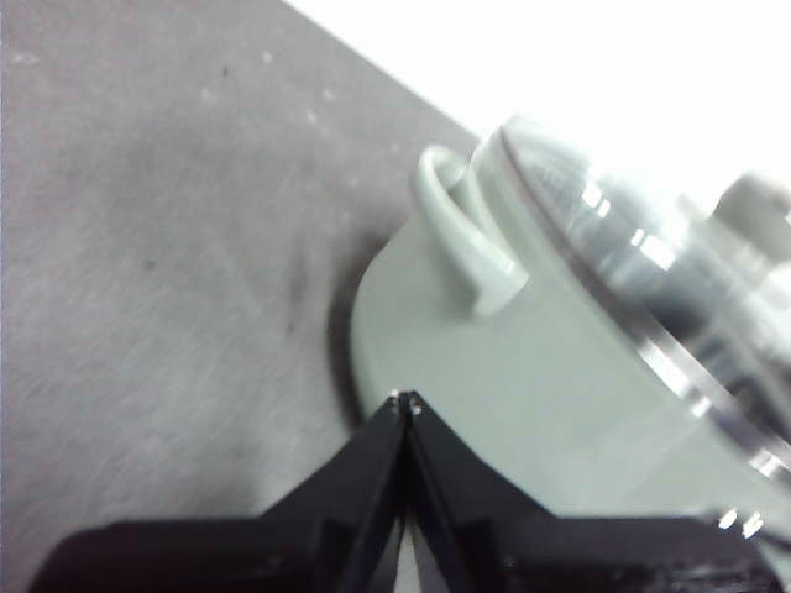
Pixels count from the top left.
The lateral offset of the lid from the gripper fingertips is 15.0 cm right.
